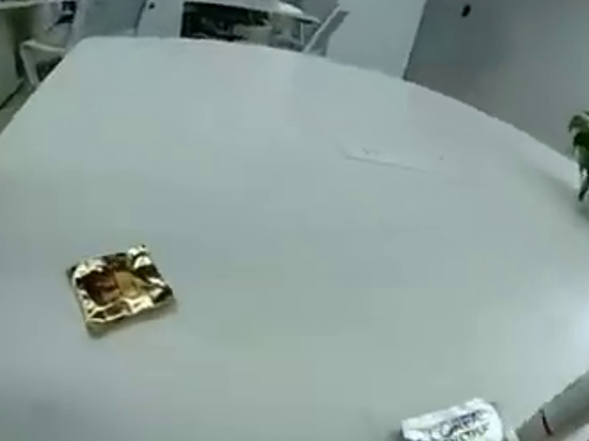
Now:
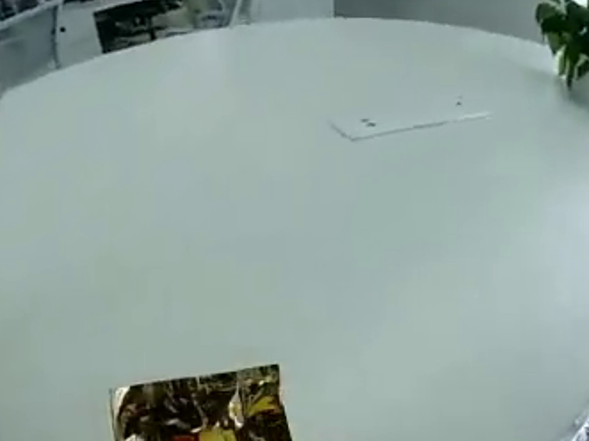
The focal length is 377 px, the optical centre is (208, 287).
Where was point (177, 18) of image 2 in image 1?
[258, 34]
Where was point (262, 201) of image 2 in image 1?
[258, 169]
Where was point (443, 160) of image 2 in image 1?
[418, 194]
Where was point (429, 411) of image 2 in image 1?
[329, 331]
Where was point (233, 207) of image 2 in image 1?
[235, 165]
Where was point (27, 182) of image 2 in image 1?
[87, 105]
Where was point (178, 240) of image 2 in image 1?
[186, 172]
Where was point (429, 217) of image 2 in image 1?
[384, 221]
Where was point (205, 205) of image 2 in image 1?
[215, 158]
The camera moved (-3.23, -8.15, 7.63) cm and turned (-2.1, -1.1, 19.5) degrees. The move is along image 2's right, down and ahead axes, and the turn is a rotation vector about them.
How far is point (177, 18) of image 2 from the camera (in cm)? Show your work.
Same point in image 1: (258, 34)
Lens distortion: too large to triangulate
Estimated depth ≈ 252.5 cm
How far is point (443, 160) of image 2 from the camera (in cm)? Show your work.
Same point in image 1: (418, 194)
Lens distortion: too large to triangulate
Estimated depth ≈ 32.6 cm
